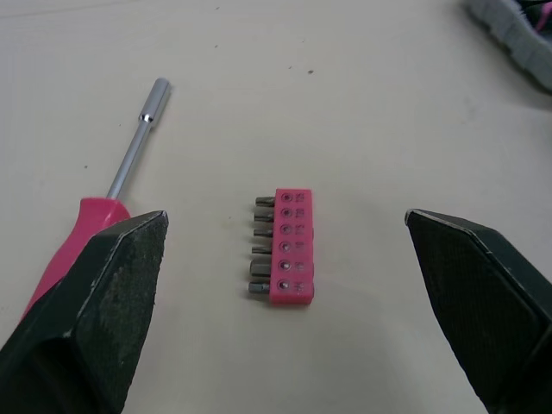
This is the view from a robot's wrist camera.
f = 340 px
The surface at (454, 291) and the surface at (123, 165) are 13.4 cm apart.
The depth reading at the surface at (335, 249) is 12.5 cm.
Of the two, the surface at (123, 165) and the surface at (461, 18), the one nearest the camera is the surface at (123, 165).
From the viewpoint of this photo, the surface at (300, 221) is 12.5 cm away.
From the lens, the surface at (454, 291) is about 7.5 cm away.
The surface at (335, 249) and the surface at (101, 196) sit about 10.1 cm from each other.
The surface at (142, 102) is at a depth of 17.6 cm.
